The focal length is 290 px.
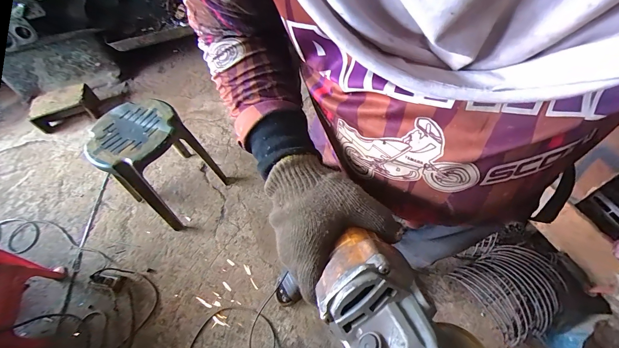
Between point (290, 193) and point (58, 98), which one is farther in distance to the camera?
point (58, 98)

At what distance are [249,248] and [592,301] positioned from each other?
1.181 meters

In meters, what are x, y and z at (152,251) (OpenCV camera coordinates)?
(-0.662, 0.328, 1.220)

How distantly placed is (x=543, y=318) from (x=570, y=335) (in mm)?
73

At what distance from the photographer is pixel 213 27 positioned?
29.5 cm

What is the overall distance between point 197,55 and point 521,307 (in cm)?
226.6

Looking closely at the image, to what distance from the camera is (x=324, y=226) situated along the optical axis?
0.245 m

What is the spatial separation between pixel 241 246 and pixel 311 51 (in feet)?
3.537

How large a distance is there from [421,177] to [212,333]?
1.058 m

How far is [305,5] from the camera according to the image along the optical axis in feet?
0.544

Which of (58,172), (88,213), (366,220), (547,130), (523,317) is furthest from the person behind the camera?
(58,172)

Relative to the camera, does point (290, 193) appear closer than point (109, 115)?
Yes

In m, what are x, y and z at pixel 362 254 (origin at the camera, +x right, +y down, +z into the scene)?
(0.039, 0.060, 0.213)

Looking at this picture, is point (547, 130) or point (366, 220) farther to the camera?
point (366, 220)

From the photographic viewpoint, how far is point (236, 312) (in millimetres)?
1061

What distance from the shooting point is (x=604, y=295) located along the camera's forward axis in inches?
33.47

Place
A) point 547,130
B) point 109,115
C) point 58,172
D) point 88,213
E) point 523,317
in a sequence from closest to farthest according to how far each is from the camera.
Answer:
point 547,130
point 523,317
point 109,115
point 88,213
point 58,172

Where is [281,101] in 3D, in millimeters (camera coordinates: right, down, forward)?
(-29, -76, 299)

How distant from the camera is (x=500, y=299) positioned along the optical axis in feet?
3.032

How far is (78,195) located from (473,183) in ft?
5.590

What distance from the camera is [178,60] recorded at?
1.923 m

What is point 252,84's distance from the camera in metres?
0.302

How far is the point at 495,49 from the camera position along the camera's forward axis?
16.0 cm
